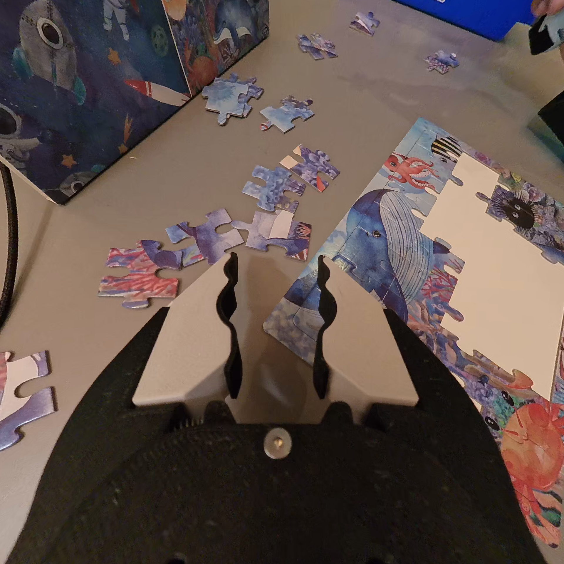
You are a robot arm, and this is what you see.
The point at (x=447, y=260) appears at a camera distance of 20.4 centimetres.
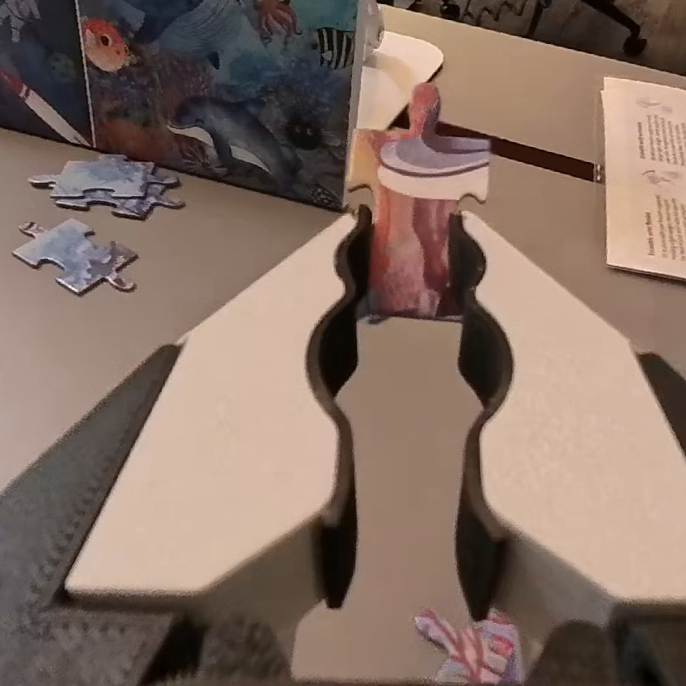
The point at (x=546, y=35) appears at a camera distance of 204.5 centimetres.
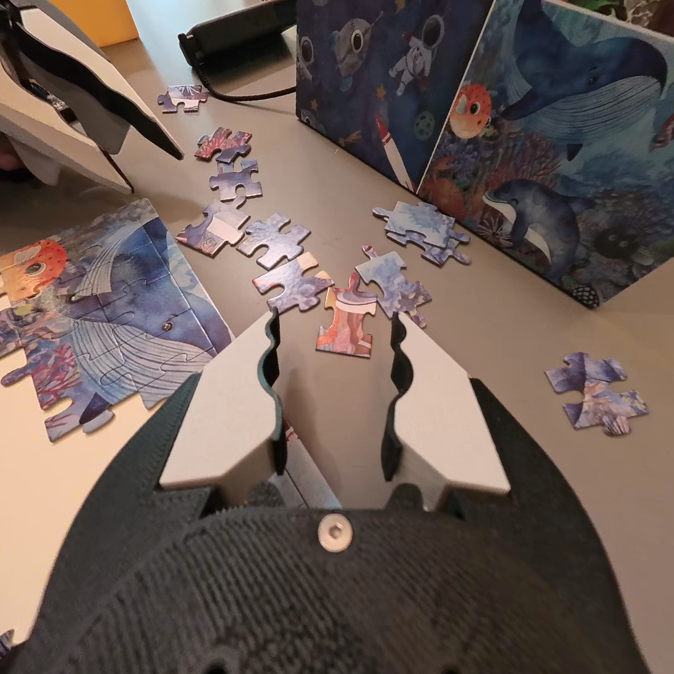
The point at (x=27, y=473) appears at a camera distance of 14.4 centimetres.
